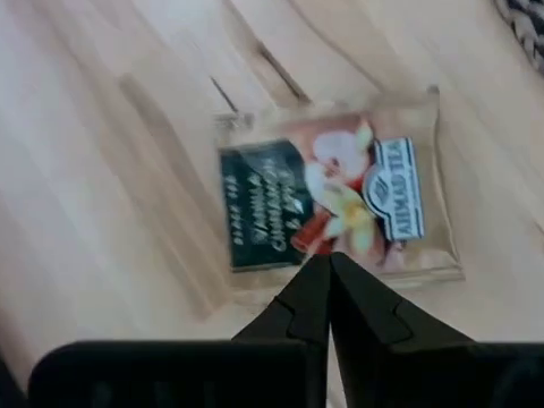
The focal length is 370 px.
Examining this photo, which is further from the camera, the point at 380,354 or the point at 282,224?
the point at 282,224

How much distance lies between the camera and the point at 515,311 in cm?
11.1

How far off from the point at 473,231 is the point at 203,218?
0.298 feet

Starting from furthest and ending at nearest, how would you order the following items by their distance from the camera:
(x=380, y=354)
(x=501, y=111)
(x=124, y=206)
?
(x=124, y=206) → (x=501, y=111) → (x=380, y=354)

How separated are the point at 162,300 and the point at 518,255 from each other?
121 mm

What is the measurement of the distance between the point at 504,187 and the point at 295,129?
71 mm

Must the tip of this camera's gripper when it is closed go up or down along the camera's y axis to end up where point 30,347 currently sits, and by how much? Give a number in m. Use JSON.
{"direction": "down", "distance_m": 0.033}

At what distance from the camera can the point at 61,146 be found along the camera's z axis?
142 mm

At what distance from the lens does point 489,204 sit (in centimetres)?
11.4

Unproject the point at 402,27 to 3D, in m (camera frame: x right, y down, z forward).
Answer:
(0.044, -0.059, 0.120)

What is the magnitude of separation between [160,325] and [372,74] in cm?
11.4

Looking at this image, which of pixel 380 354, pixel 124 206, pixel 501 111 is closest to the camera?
pixel 380 354

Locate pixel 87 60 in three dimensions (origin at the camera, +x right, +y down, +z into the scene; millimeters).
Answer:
(-68, -53, 141)

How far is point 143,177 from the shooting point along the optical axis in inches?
5.33

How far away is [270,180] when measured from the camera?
0.126m

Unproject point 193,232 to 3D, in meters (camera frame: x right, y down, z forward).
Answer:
(-0.027, 0.010, 0.131)

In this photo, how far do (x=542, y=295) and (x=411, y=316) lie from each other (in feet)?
0.248

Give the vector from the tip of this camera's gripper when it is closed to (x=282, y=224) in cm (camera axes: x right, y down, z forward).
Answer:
(-1.4, -1.3, 1.6)

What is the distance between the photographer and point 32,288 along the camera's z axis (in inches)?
5.59

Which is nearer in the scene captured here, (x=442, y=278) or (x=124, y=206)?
(x=442, y=278)

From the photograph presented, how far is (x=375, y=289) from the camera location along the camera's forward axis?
78mm

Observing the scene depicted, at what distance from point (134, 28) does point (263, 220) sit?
0.086m

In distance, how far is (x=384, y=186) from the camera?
119 millimetres

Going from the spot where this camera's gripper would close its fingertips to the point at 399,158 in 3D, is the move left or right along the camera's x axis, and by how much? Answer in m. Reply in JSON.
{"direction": "right", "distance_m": 0.024}

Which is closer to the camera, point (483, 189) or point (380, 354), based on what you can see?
point (380, 354)

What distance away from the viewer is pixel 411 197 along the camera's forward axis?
0.117 meters

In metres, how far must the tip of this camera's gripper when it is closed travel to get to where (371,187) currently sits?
0.032
